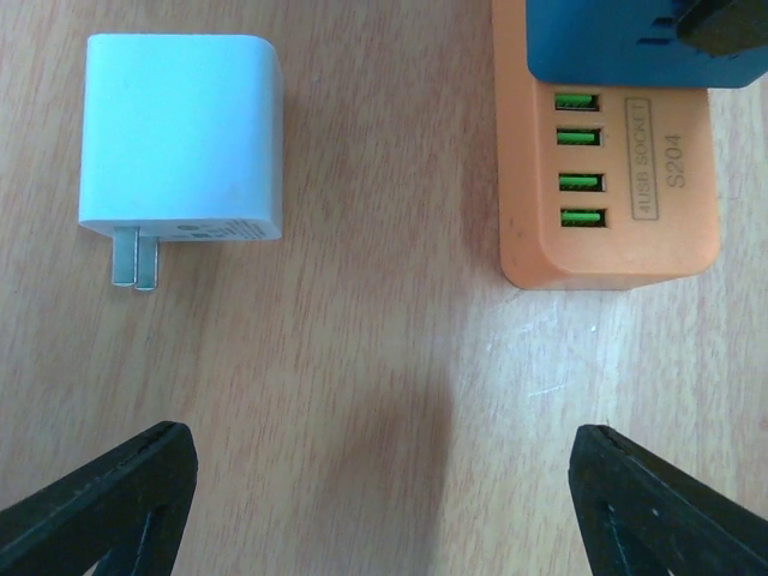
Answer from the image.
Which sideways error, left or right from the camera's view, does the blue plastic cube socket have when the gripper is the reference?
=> Right
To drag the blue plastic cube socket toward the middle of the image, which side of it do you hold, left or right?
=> Left
